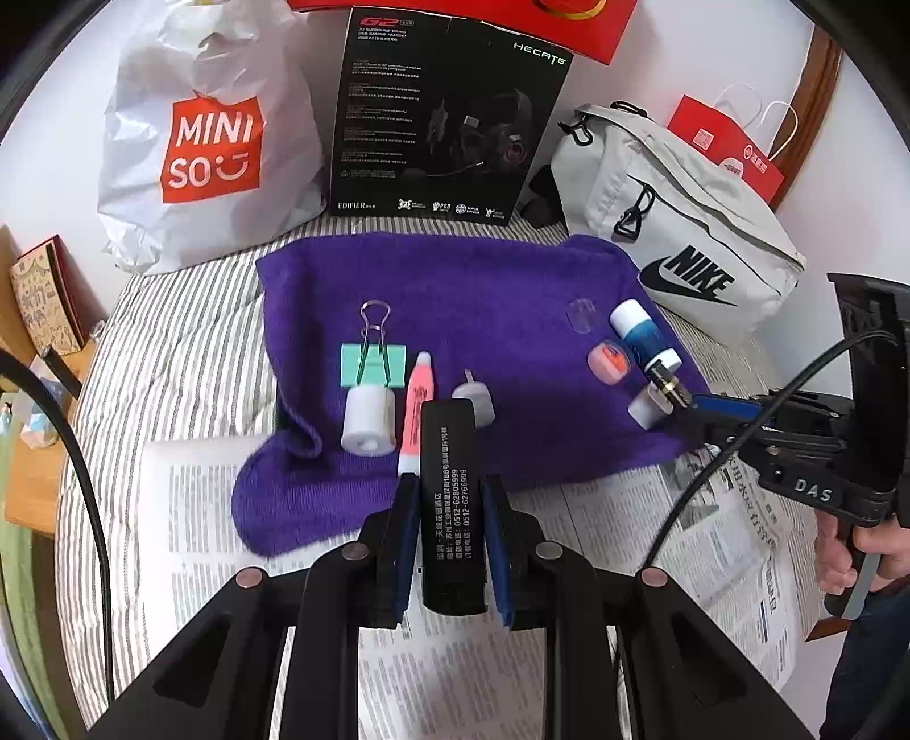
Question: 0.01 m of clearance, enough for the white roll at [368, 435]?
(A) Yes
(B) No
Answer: B

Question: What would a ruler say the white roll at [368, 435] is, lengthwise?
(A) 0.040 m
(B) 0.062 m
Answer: A

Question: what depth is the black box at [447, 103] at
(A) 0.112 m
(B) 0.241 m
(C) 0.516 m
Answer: B

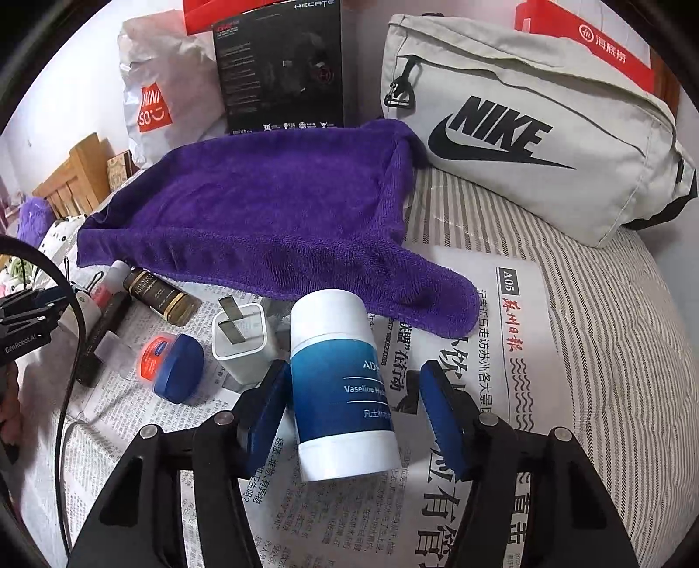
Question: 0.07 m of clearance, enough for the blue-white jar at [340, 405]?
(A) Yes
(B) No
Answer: A

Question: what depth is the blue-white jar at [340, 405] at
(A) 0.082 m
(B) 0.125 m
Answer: A

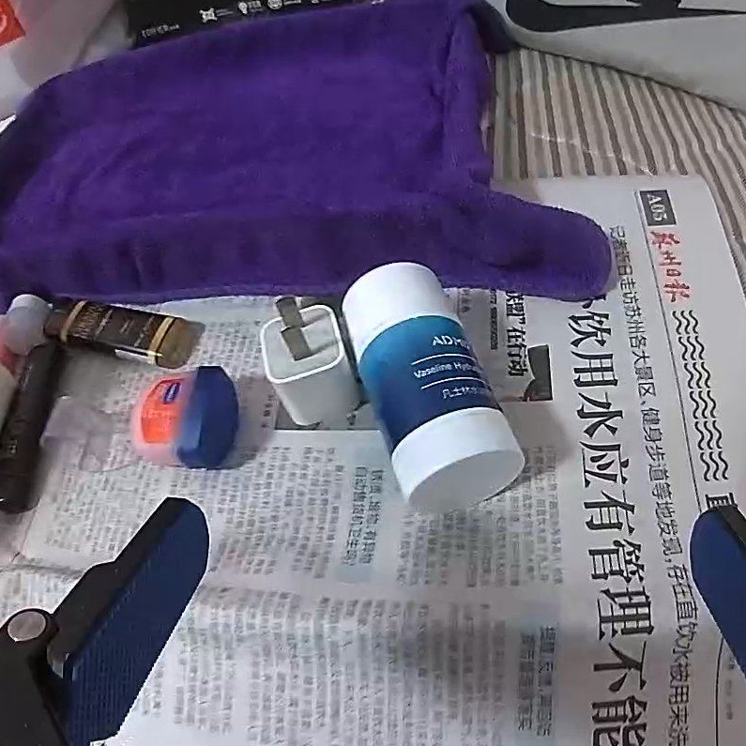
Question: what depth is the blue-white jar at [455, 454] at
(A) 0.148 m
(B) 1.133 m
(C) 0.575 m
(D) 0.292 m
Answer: A

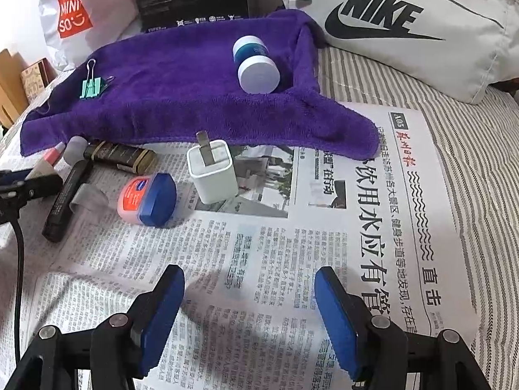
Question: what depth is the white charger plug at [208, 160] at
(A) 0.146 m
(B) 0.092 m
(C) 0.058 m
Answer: A

